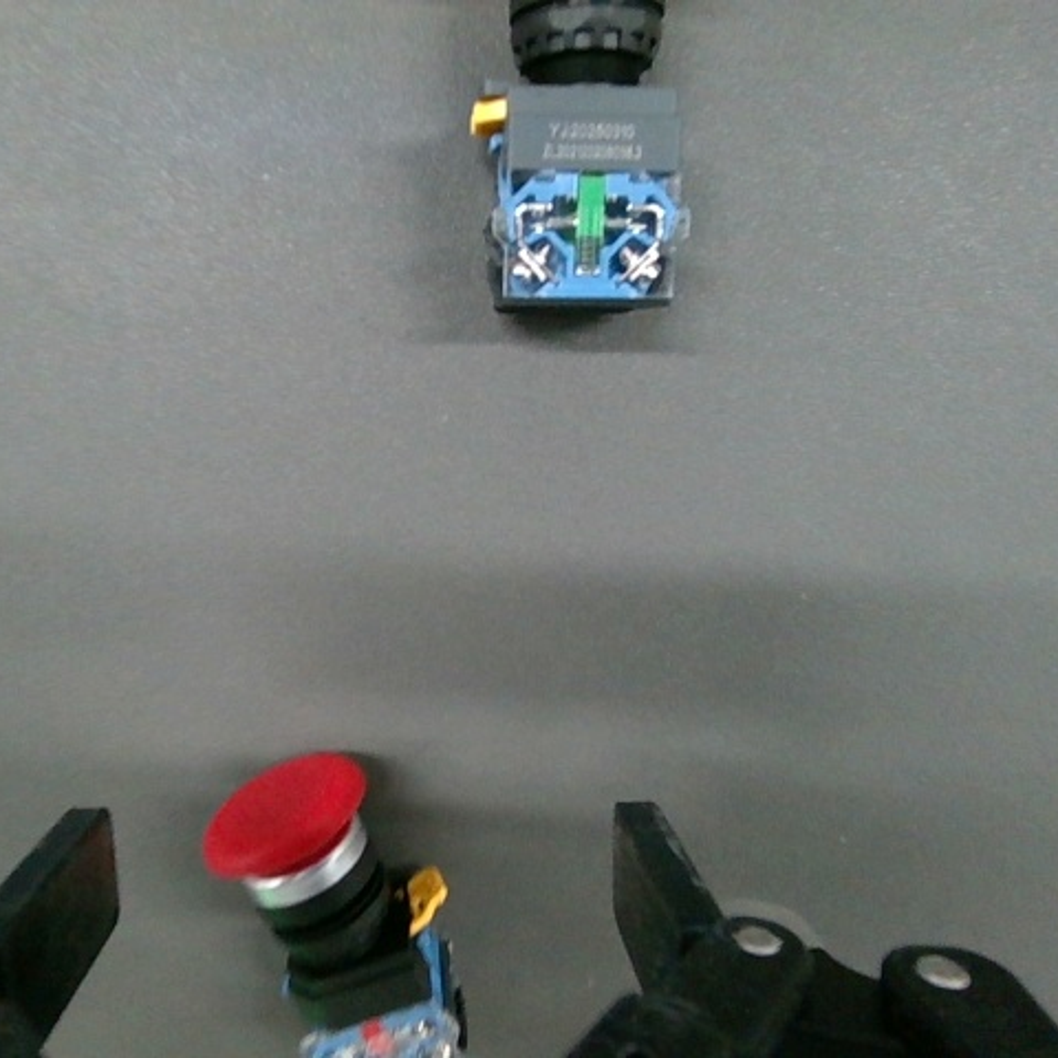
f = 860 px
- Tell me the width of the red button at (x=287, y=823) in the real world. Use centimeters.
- Roughly 3.9 cm
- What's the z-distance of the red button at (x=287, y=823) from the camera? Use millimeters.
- Roughly 188 mm
